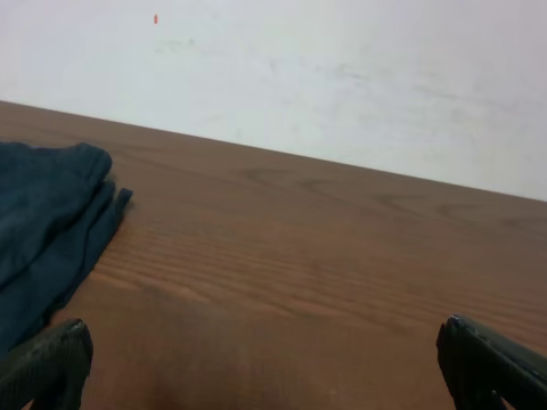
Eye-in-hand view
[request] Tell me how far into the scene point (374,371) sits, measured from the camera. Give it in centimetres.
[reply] 28.7 cm, roughly.
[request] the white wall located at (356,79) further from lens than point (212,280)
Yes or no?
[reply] Yes
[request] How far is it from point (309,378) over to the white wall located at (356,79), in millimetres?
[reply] Roughly 436 mm in a straight line.
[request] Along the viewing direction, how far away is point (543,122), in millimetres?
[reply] 578 mm or so.
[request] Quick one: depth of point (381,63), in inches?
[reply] I'd estimate 21.4 in.
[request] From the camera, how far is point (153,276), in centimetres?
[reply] The camera is 32.9 cm from point (153,276).
